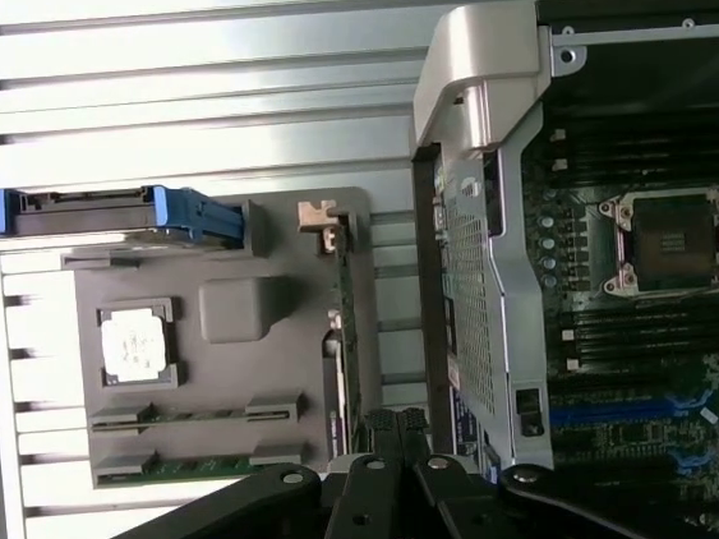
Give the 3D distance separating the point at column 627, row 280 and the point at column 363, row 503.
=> Roughly 12.6 in.
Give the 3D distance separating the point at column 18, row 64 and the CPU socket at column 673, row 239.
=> Roughly 19.4 in.
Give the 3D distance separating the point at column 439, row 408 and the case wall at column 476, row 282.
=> Roughly 5.7 in.
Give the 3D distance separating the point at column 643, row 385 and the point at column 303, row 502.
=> Roughly 13.2 in.
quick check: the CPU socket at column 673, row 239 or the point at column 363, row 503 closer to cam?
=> The point at column 363, row 503, it seems.
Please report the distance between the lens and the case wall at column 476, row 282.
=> I'd say 9.7 in.
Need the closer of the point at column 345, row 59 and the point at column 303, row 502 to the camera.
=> That would be the point at column 303, row 502.
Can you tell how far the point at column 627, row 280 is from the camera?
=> The depth is 13.7 in.
